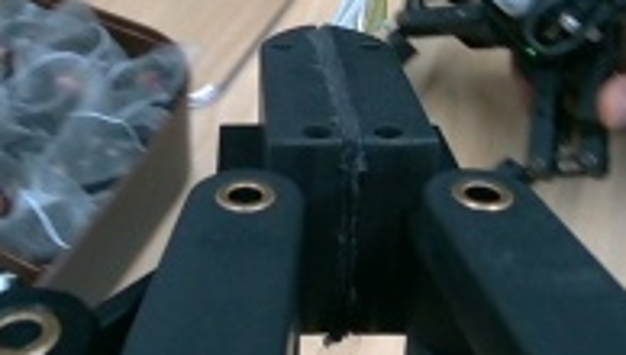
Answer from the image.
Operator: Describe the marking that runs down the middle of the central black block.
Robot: A rough, greyish seam line
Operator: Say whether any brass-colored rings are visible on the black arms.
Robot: Yes, there are.
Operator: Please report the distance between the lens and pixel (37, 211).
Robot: 26.3 centimeters.
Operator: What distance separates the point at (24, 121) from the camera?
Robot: 28.8 centimeters.
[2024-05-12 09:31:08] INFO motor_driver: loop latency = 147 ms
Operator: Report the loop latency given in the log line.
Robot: The loop latency is 147 ms.
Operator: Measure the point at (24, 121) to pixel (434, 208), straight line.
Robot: 25.0 centimeters.
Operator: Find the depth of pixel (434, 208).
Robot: 7.9 centimeters.
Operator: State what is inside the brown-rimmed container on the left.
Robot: Translucent, plastic-looking items are in the container.
